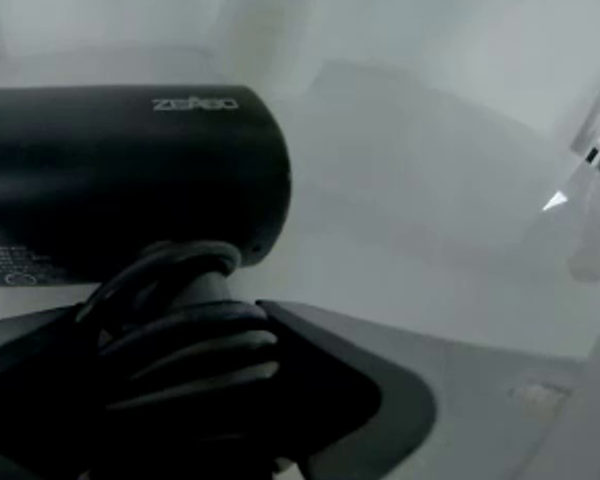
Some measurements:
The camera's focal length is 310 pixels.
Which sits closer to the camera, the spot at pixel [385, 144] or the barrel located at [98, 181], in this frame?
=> The barrel located at [98, 181] is nearer.
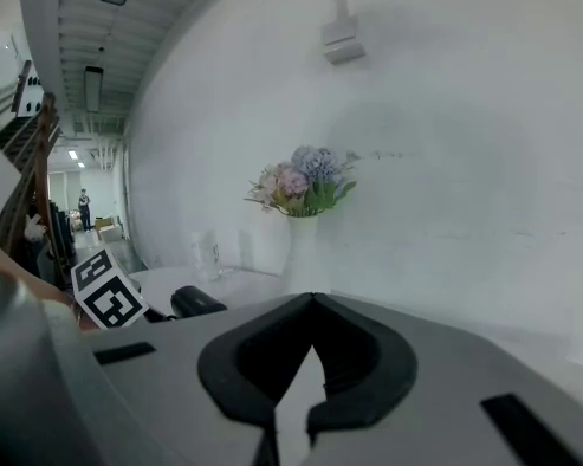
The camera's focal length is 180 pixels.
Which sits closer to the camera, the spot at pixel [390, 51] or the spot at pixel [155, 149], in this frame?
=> The spot at pixel [390, 51] is nearer.
